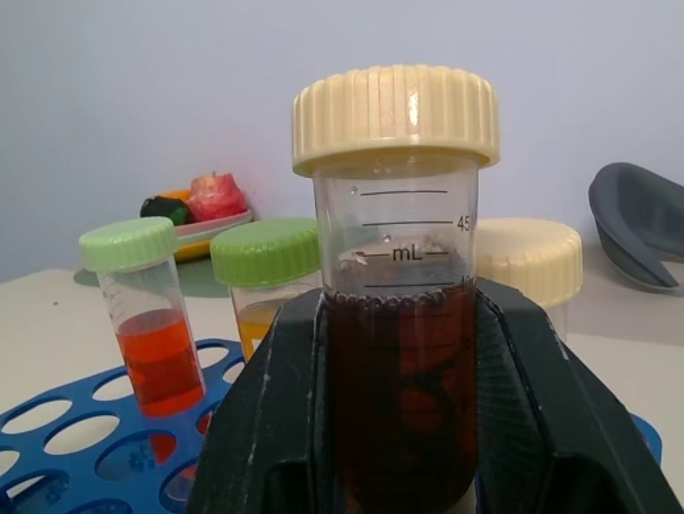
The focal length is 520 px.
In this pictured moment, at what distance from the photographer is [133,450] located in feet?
0.621

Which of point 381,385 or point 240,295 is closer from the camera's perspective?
point 381,385

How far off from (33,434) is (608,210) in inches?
16.25

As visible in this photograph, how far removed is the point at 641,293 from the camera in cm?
38.0

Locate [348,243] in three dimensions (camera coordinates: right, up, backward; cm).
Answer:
(0.1, 0.2, -8.1)

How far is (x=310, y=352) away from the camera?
2.78 inches

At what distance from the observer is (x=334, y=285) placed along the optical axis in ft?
0.274

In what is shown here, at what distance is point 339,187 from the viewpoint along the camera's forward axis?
3.16 inches

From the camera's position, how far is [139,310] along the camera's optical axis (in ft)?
0.639

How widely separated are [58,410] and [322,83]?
0.240 metres

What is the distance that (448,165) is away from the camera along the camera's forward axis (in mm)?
78

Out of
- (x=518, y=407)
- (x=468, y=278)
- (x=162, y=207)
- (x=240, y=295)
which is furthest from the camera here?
(x=162, y=207)

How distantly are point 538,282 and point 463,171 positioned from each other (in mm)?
43

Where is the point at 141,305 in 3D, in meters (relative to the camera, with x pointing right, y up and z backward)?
(-0.074, -0.018, -0.194)

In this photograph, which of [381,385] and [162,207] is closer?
[381,385]

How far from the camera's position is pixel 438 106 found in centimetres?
7.3

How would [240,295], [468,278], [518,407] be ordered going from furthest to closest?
[240,295], [468,278], [518,407]

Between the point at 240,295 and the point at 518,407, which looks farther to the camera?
the point at 240,295

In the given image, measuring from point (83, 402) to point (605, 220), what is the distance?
38.4 cm

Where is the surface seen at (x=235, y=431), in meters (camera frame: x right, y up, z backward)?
(-0.012, -0.020, -0.060)

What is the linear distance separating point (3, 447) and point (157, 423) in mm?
61

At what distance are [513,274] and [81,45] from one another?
87.7 cm

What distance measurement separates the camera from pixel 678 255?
439mm
